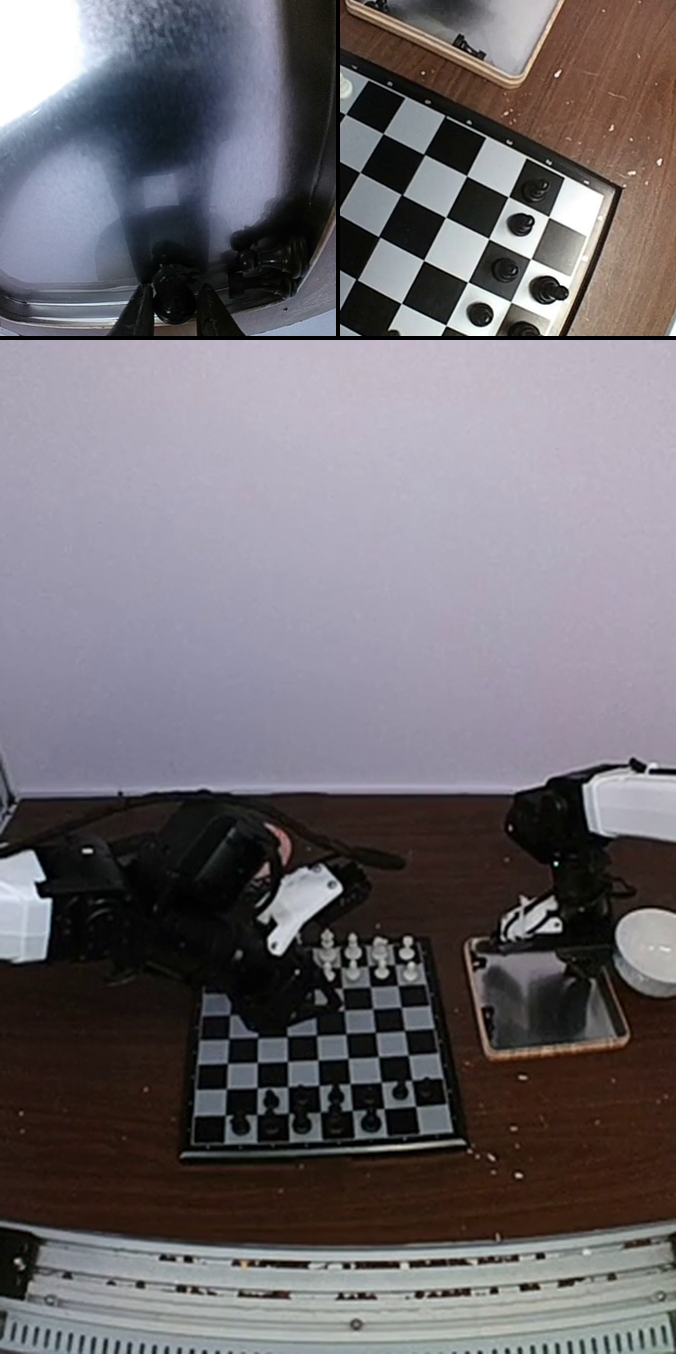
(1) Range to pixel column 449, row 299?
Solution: About 220 millimetres.
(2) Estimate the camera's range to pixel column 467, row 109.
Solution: About 259 millimetres.
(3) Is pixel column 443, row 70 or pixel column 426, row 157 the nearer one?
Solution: Pixel column 426, row 157.
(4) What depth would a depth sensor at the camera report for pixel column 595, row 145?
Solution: About 292 millimetres.
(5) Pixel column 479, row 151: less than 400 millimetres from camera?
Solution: Yes.
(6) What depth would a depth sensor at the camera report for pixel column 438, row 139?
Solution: About 247 millimetres.
